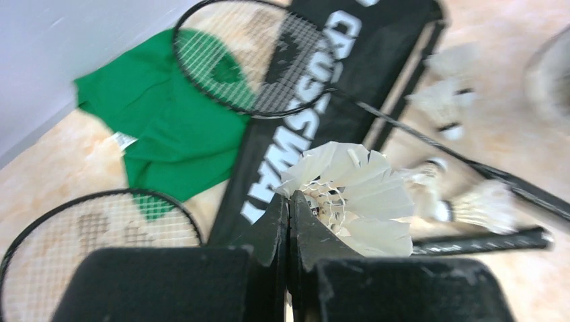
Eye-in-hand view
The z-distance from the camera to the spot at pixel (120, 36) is 430 mm.
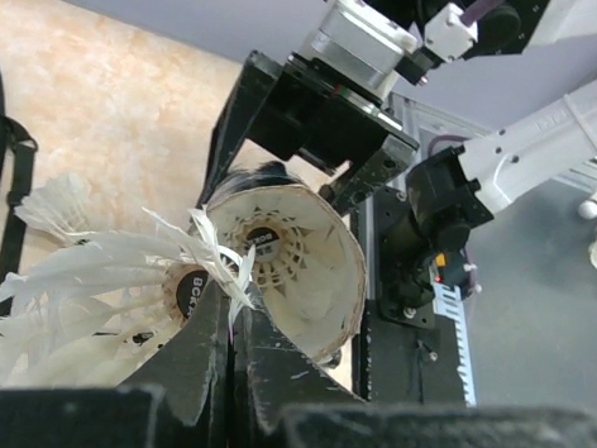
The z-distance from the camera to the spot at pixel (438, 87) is 882 mm.
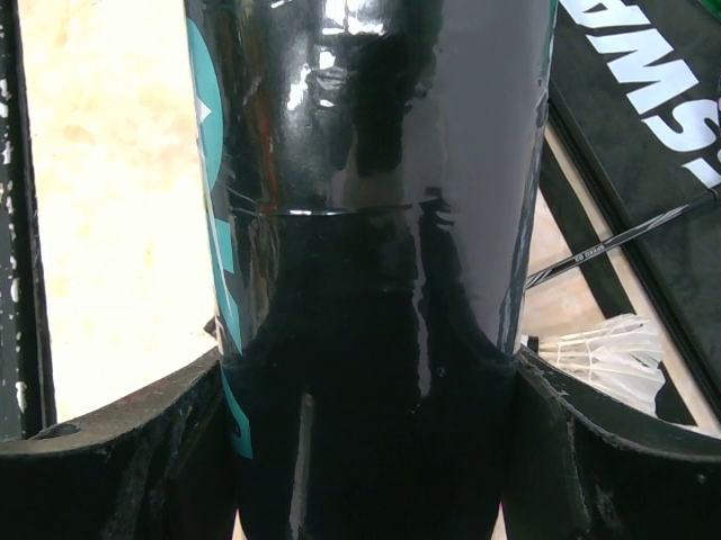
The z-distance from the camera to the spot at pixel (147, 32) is 350 mm.
